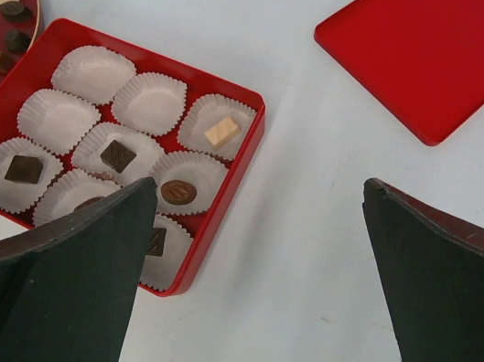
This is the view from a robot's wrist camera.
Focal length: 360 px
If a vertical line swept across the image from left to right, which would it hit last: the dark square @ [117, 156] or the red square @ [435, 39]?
The red square.
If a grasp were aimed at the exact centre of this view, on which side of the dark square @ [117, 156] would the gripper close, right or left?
Right.
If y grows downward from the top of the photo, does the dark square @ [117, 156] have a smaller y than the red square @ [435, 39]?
No.
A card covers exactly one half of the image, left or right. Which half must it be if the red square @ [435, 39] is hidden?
Right.
